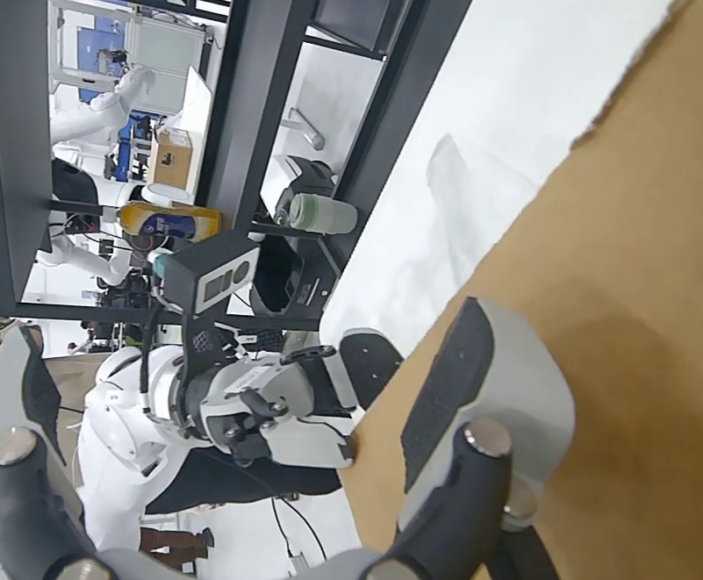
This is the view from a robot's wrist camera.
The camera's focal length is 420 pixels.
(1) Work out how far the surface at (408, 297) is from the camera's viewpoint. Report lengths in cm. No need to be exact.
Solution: ~45 centimetres
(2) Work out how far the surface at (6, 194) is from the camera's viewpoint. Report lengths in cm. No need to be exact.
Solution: ~47 centimetres
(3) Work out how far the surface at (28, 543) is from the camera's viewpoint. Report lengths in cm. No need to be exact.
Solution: ~5 centimetres
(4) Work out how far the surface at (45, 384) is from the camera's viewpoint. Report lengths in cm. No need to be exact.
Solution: ~9 centimetres
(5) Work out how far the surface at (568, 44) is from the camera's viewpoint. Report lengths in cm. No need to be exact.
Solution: ~31 centimetres
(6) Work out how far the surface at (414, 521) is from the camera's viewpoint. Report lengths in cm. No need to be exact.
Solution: ~7 centimetres
